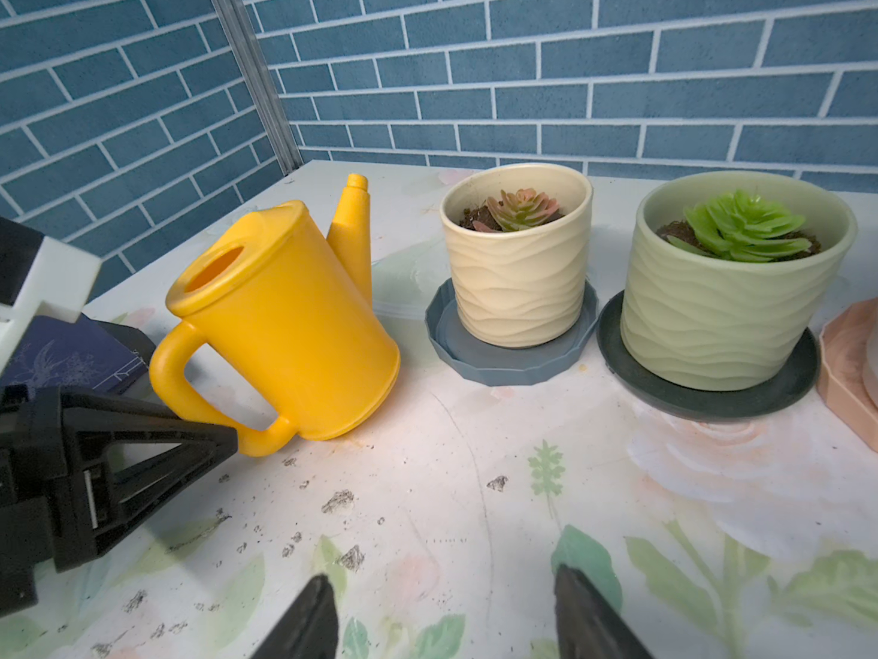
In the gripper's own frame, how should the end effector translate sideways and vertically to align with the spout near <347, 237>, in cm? Left: 6.1 cm and up: 3.4 cm.
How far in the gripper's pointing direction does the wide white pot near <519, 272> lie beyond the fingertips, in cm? 20.2 cm.
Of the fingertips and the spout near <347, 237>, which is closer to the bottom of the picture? The fingertips.
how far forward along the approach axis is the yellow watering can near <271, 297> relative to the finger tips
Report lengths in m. 0.142 m.
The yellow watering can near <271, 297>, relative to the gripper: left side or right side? Left.
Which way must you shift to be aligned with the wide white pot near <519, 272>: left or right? Right.
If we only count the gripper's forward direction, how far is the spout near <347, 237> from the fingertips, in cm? 21.3 cm.
